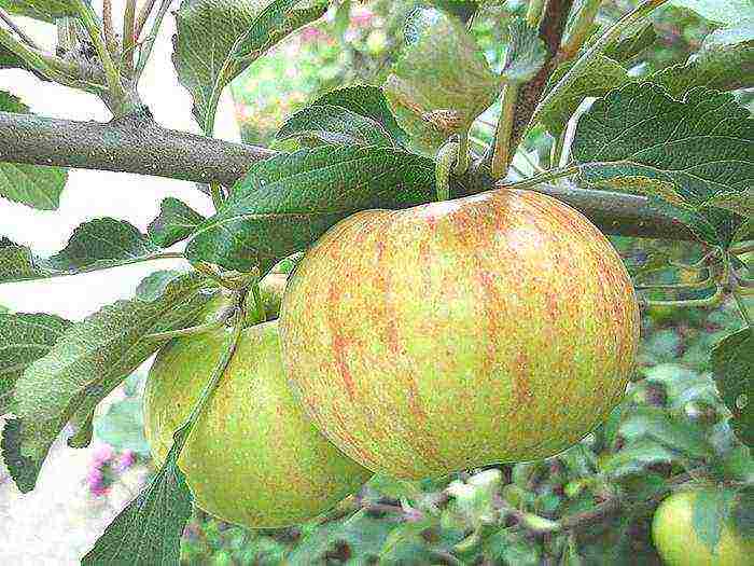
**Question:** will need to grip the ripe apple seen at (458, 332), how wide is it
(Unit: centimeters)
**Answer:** I'd say 8.0 cm.

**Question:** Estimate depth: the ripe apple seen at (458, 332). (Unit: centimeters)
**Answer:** Around 29.9 cm.

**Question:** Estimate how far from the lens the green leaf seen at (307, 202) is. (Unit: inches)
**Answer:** Estimated at 12.4 in.

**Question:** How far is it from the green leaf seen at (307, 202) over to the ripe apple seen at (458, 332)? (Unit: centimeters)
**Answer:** Roughly 4.8 cm in a straight line.

